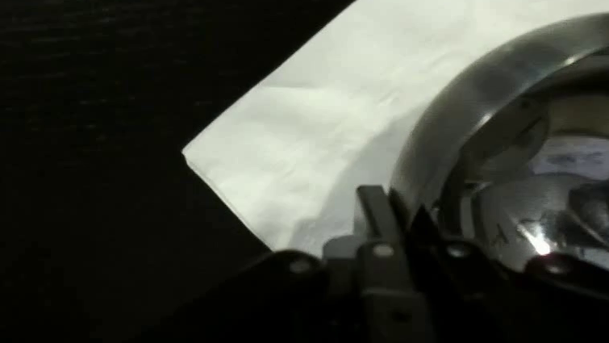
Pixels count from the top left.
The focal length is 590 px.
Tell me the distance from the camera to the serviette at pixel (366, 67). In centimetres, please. 21.8
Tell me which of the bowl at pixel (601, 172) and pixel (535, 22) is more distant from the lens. pixel (535, 22)
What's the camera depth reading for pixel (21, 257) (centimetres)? 24.4
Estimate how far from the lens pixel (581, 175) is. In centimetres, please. 18.2
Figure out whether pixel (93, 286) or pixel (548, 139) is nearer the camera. pixel (548, 139)
